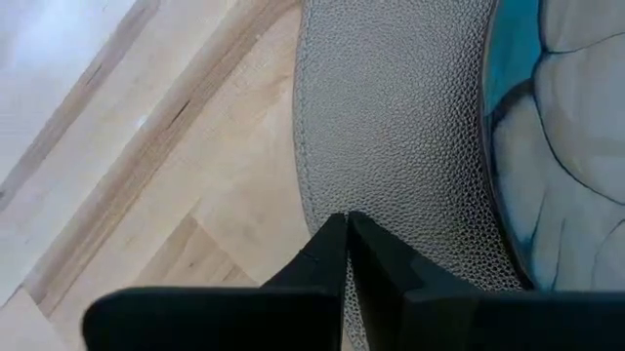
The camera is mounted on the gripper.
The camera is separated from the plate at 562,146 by 3.8 in.
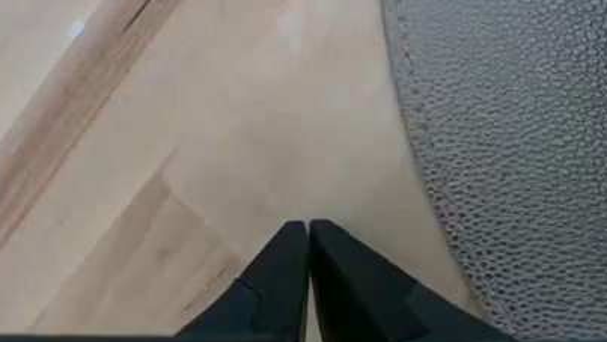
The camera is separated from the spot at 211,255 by 4.7 in.
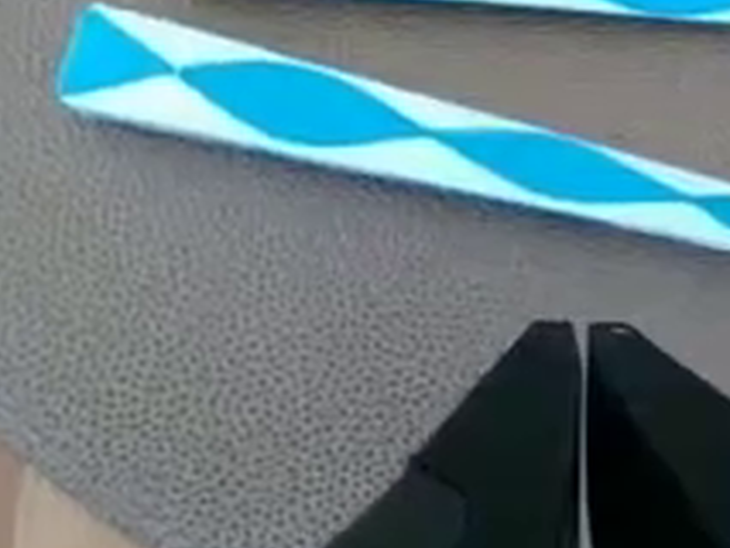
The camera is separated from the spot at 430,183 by 6.1 in.
